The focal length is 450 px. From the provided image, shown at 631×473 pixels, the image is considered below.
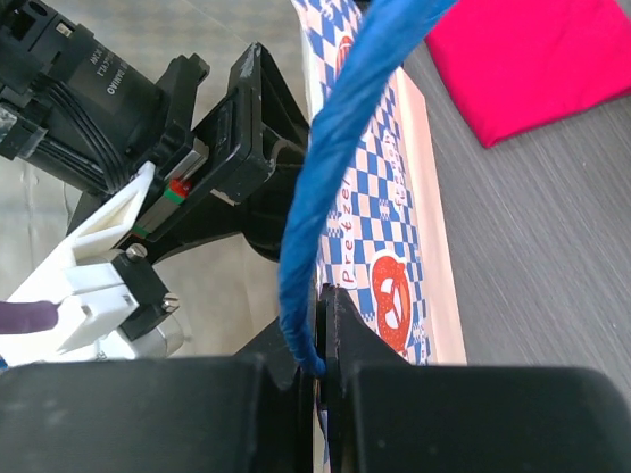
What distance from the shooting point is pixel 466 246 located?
0.458 metres

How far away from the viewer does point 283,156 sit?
21.7cm

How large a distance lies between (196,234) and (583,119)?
453mm

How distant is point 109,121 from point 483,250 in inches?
15.18

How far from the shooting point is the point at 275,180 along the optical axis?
28.8 centimetres

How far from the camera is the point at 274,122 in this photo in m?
0.229

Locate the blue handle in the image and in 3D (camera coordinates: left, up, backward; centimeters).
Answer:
(342, 118), at (-0.3, 1.4, -5.3)

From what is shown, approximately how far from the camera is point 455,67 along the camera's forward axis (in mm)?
489

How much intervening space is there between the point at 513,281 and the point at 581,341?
0.088m

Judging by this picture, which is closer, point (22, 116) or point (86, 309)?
point (86, 309)

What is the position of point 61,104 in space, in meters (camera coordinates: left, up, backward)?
(0.092, 0.048, -0.165)

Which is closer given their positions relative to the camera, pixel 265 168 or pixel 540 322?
pixel 265 168

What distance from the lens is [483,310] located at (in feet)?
1.451

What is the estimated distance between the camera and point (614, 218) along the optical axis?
0.459 m

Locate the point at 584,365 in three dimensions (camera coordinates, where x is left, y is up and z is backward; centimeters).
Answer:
(-26.8, -12.8, -42.7)

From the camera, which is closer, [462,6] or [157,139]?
[157,139]

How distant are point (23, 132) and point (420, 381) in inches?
7.12

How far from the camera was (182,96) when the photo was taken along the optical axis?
0.191 metres
